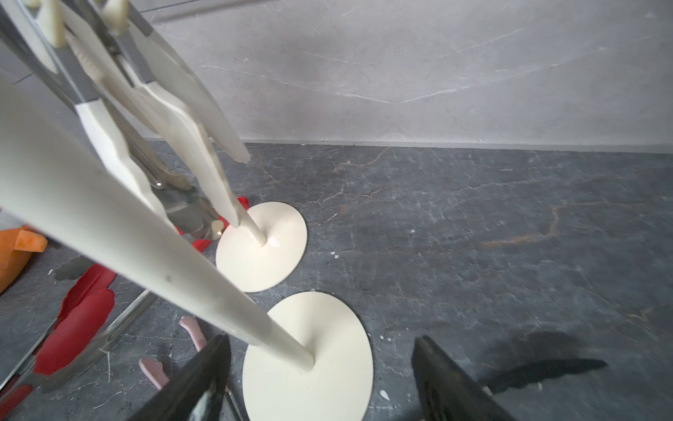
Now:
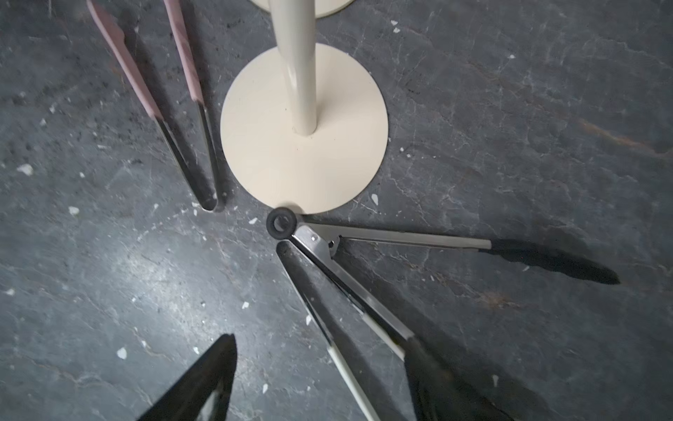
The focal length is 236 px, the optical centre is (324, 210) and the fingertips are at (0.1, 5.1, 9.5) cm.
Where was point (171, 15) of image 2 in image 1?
[192, 333]
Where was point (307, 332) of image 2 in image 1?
out of view
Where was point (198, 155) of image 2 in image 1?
out of view
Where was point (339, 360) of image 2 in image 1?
out of view
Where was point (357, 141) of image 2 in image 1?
[347, 351]
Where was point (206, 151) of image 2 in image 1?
out of view
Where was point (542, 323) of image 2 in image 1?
out of view
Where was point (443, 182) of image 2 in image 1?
[425, 346]
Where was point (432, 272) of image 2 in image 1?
out of view
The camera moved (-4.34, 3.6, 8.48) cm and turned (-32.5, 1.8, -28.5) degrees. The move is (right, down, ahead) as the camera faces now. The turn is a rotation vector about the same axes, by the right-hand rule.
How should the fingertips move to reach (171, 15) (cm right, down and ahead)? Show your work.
In image 1: (192, 333)
Lens distortion: small, but non-square pixels can throw off triangulation
Estimated depth: about 19.4 cm
Right of the camera: about -12.6 cm
Down from the camera: about -15.0 cm
Offset = (right, down, depth) - fingertips = (-12.6, -15.0, 19.4) - (0.1, 5.1, 9.5) = (-12.7, -20.1, 9.9) cm
Is that point where the fingertips would close? no
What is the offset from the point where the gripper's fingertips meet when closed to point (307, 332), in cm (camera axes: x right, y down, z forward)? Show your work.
In image 1: out of view, so can't triangulate
Estimated depth: about 18.2 cm
Right of the camera: about -1.3 cm
Down from the camera: about 8.7 cm
Offset = (right, down, depth) - fingertips = (-1.3, 8.7, 18.2) - (0.1, 5.1, 9.5) = (-1.4, 3.6, 8.7) cm
Is that point where the fingertips would close? no
